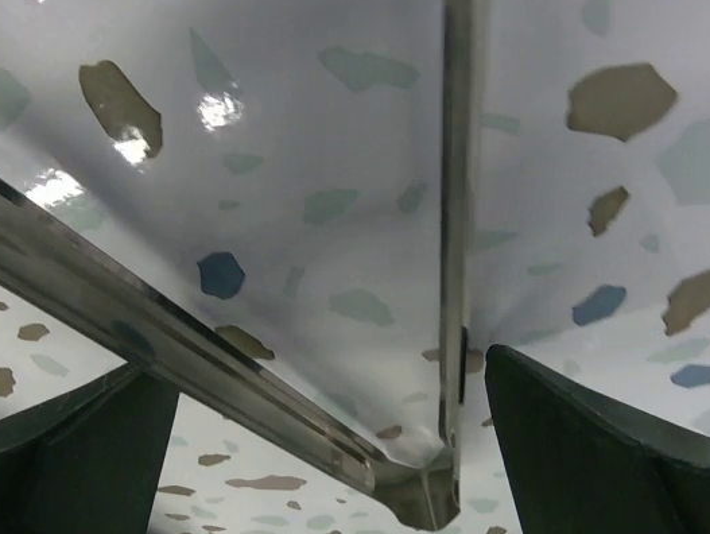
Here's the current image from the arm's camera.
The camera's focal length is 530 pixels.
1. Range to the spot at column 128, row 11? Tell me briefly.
Looks like 93 mm.
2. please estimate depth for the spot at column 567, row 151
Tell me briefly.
Depth: 114 mm.
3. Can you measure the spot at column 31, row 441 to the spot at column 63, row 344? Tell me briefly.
80 mm
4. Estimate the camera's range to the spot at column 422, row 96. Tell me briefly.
Looks like 105 mm.
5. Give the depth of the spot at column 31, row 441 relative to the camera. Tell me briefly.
77 mm.
